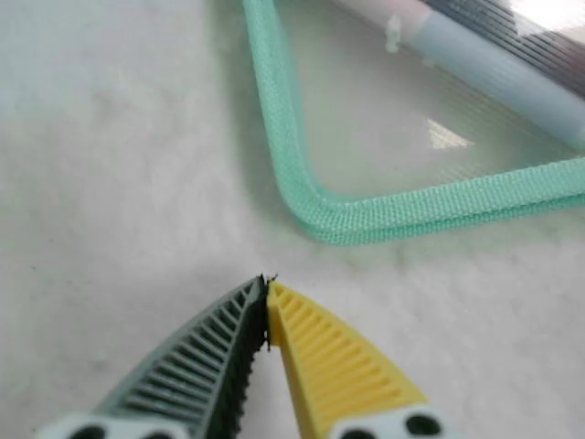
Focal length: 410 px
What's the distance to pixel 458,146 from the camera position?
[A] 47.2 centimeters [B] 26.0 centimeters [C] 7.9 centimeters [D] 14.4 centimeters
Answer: D
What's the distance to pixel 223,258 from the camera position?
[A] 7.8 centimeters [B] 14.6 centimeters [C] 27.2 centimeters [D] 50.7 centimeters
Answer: B
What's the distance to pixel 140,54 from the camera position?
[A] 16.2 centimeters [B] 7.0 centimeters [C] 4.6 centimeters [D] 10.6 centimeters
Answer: A
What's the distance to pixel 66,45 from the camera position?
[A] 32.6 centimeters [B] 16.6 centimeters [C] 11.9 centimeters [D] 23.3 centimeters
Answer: B
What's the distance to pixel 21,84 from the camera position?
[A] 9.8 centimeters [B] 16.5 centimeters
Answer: B
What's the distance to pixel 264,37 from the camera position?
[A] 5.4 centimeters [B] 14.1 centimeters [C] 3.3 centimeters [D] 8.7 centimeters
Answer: B
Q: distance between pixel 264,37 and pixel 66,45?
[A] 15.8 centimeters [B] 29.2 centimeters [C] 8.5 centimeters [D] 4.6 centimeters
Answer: C
